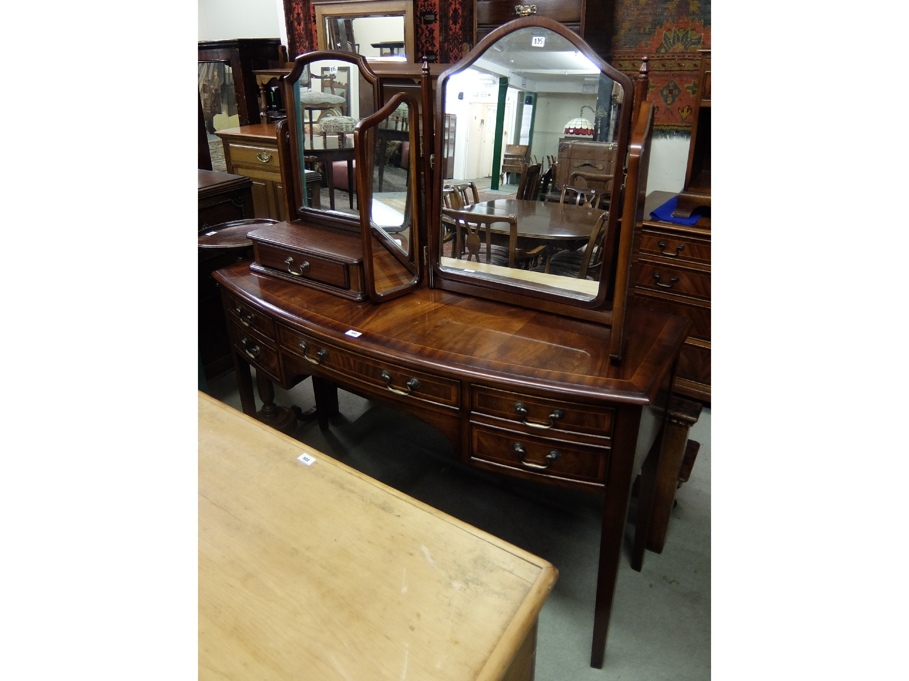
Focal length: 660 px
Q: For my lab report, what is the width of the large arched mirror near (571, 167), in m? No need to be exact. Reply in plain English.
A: 0.5 m or so.
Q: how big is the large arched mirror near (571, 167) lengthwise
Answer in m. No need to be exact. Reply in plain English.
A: Maybe 0.7 m.
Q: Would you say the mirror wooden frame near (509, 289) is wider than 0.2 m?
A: Yes
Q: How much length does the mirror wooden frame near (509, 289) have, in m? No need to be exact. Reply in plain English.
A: around 0.7 m
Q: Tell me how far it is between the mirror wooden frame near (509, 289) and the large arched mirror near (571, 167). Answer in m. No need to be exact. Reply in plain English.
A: ~0.3 m
